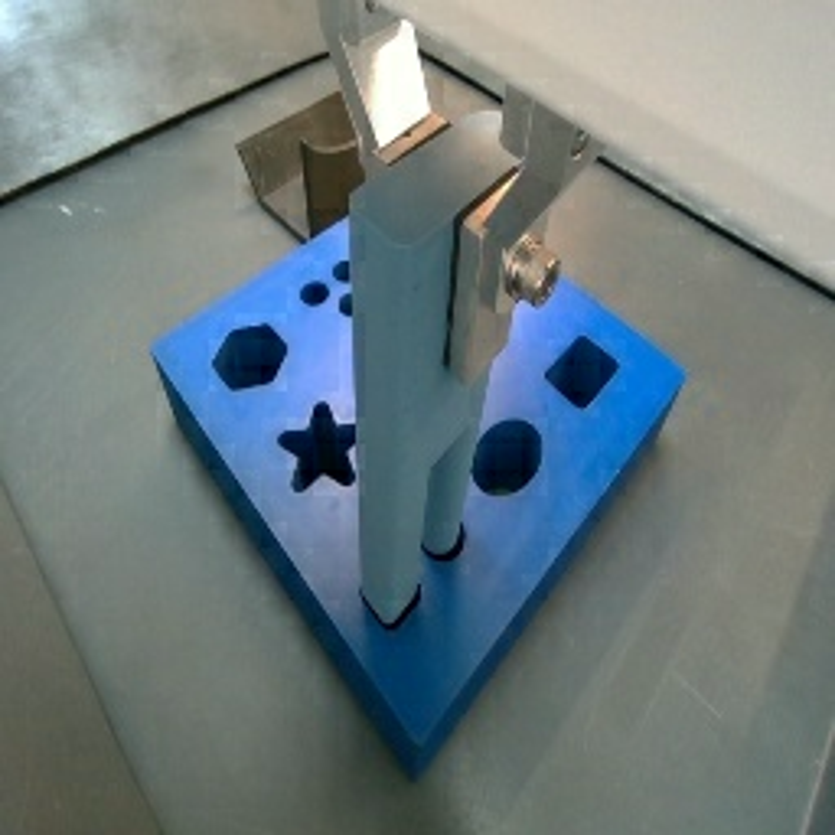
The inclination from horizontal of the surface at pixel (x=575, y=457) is 0 deg.
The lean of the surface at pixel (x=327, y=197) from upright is 1 deg.
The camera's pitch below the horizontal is 49 deg.
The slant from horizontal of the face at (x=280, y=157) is 60 deg.
